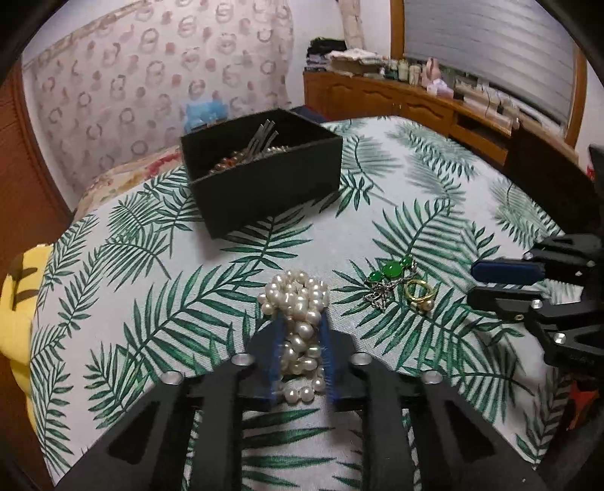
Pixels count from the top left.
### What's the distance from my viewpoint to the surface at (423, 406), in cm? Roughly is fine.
6 cm

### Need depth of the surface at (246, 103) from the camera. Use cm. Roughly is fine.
168 cm

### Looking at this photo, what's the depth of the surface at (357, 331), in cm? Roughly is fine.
13 cm

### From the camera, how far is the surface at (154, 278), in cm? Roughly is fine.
16 cm

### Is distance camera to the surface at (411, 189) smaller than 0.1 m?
no

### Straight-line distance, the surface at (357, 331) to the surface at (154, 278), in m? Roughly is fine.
0.16 m

